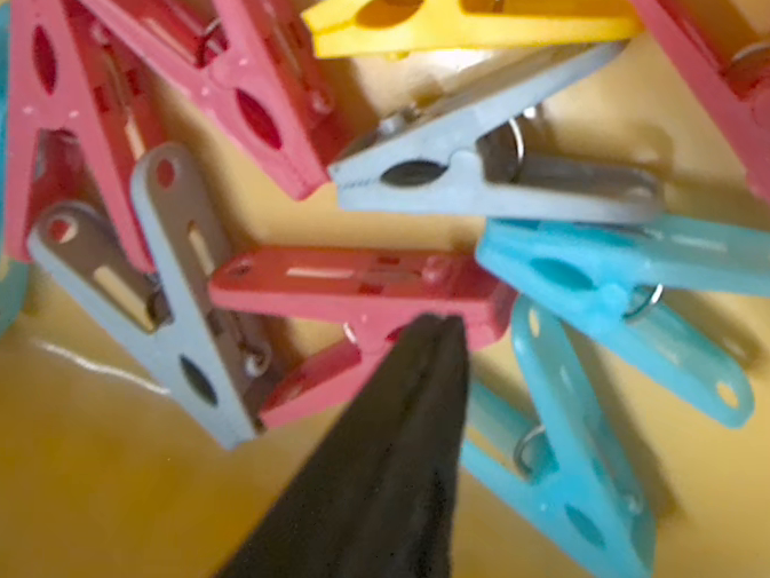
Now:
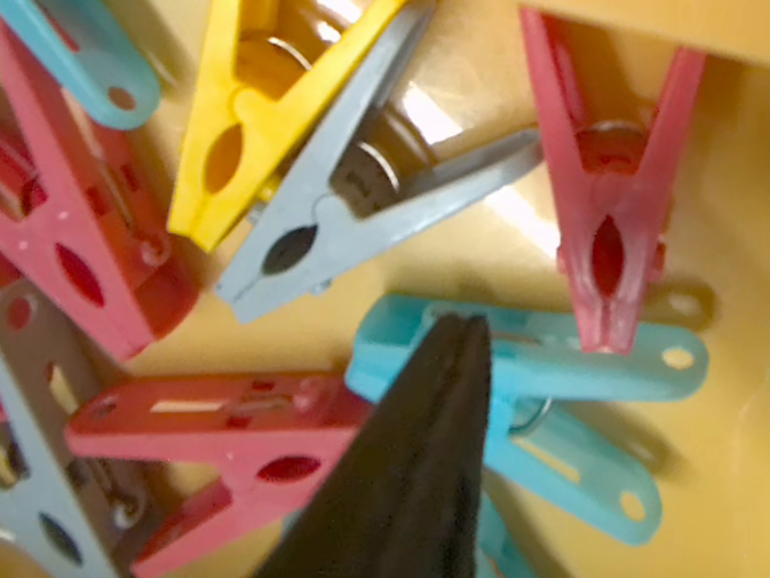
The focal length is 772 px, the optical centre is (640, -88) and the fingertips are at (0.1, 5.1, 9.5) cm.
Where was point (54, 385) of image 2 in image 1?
[194, 244]
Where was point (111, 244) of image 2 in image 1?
[287, 90]
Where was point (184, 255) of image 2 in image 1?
[345, 108]
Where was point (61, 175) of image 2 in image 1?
[241, 24]
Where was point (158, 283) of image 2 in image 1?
[323, 130]
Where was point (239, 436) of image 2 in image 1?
[372, 301]
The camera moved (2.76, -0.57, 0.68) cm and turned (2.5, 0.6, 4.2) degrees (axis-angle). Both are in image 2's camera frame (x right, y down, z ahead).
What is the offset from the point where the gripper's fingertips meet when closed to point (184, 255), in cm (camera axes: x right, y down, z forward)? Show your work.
In image 1: (345, 108)
Lens distortion: small
Without the rotation = (345, 108) rotated by (-2.5, -0.6, -4.2) degrees = (349, 167)
Shift in x = 349 - 184 = 165 px
Pixels from centre = 349 - 640 = -291 px
Depth = (focal length · move right - pixels from centre · move ahead) / shift = (772 · 2.76 - (-291) · 0.68) / 165 = (2130.72 - (-197.88)) / 165 = 2328.6 / 165 = 14.1 cm
Right of the camera ≈ -8.3 cm
Down from the camera ≈ 5.9 cm
From the fingertips = (right, down, depth) - fingertips = (-8.3, 5.9, 14.1) - (0.1, 5.1, 9.5) = (-8.4, 0.8, 4.6) cm
Between the fingers? no
